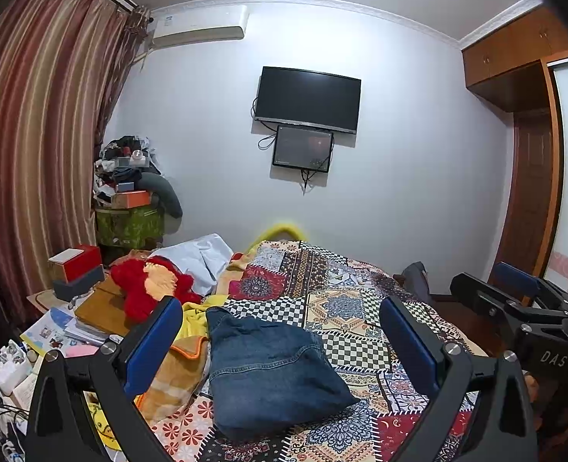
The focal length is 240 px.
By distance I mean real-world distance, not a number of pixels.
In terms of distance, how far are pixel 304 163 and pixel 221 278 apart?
1079mm

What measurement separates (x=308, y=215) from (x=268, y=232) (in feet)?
1.064

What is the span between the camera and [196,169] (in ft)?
5.665

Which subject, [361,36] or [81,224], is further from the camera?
[361,36]

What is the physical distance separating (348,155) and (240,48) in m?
1.243

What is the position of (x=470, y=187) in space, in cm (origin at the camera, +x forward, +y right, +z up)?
(161.3, 169.0, 39.0)

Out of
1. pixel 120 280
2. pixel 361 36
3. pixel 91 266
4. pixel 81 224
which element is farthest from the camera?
pixel 361 36

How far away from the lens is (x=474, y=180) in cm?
159.3

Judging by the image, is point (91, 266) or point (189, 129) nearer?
point (91, 266)

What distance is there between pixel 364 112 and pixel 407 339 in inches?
72.32

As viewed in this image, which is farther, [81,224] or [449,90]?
[449,90]

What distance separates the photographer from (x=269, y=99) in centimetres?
151.3

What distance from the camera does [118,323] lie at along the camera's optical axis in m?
0.536

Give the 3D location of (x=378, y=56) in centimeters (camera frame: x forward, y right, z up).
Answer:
(141.8, 78.1, 141.8)

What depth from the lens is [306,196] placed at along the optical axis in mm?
1735

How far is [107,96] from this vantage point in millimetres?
1329

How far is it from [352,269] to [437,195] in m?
1.266

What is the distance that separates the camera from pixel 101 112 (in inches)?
53.22

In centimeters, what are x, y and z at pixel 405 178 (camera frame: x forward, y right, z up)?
(164.9, 95.8, 41.1)

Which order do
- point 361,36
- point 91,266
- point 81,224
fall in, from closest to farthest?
point 91,266 → point 81,224 → point 361,36

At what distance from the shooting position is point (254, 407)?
0.937ft

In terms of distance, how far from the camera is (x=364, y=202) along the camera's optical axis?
1.717m

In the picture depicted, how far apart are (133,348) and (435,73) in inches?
94.22
